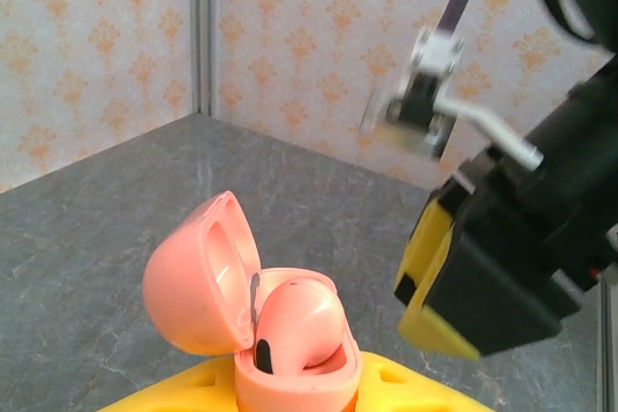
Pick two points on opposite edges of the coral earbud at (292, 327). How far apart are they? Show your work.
Actual span ~ 1.5 cm
Edge pixels: (257, 327), (345, 327)
Span in the image = 345 - 257 = 88 px
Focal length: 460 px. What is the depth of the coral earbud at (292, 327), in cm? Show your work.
Distance = focal length * actual span / span in the image = 460 * 1.5 / 88 = 7.8 cm
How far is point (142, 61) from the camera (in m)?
0.769
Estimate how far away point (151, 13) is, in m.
0.750
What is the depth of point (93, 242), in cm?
53.0
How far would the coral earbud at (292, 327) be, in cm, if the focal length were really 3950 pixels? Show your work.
Distance = focal length * actual span / span in the image = 3950 * 1.5 / 88 = 67.3 cm
